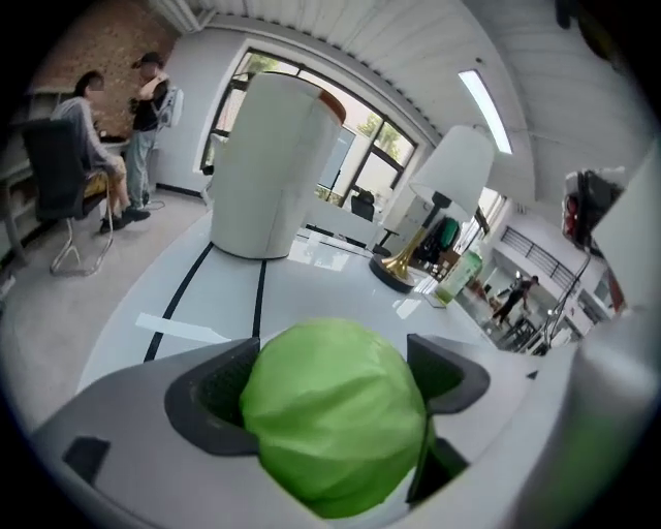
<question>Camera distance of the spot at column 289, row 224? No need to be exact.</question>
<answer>20 centimeters.</answer>
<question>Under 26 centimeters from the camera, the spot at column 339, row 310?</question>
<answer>Yes.</answer>
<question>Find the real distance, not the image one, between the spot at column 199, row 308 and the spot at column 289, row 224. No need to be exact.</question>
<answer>14 centimeters.</answer>
